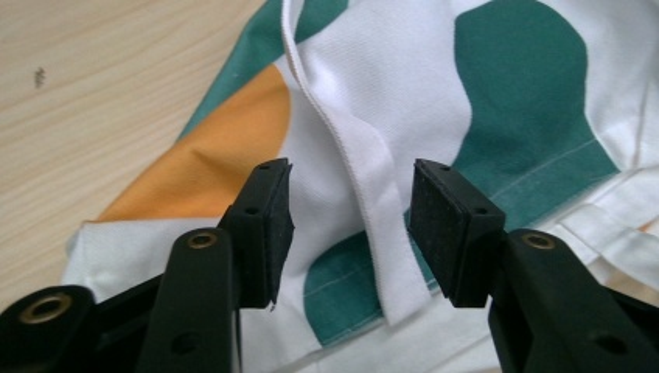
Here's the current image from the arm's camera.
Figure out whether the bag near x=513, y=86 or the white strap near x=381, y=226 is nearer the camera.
the white strap
